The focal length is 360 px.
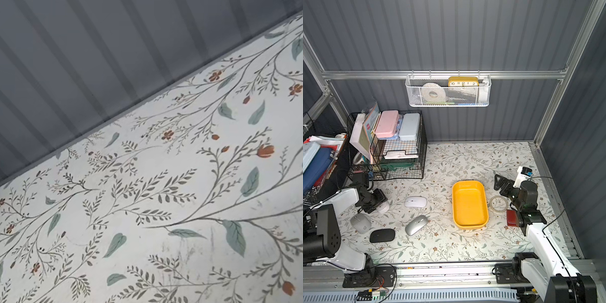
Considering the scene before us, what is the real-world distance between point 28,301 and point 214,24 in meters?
0.396

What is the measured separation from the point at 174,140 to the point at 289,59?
0.479 ft

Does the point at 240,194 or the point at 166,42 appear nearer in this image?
the point at 240,194

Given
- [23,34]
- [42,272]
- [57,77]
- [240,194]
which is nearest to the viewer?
[240,194]

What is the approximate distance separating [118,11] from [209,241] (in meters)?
0.299

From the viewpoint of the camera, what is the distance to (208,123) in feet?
1.392

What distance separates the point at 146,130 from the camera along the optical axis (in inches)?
18.66

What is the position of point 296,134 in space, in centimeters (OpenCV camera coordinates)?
(13.2, -1.2, 35.2)

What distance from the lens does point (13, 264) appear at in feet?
1.455

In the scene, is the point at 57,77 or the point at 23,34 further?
the point at 57,77

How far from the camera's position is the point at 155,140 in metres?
0.452

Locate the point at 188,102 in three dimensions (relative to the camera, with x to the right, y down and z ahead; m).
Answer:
(0.043, -0.053, 0.466)

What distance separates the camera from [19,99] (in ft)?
1.782

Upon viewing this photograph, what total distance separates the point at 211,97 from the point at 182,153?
7.9 centimetres

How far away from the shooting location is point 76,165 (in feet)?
1.672

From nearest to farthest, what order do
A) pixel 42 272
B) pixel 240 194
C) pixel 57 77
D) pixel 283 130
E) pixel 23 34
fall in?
pixel 240 194
pixel 283 130
pixel 42 272
pixel 23 34
pixel 57 77

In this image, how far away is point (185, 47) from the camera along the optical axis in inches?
20.28

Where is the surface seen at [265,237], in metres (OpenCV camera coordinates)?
(0.092, 0.067, 0.299)

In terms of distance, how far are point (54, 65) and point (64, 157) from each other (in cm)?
12.2

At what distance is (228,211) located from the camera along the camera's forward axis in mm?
333

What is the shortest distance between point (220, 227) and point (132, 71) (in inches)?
11.02

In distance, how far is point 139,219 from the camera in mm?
382
